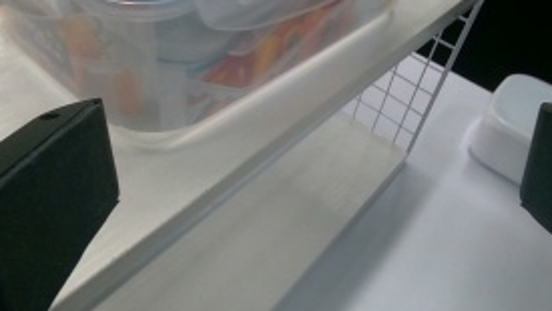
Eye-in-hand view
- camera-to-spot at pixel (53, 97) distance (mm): 170
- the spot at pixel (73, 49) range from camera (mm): 139
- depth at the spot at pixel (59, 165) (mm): 75
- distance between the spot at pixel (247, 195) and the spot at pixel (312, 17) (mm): 227
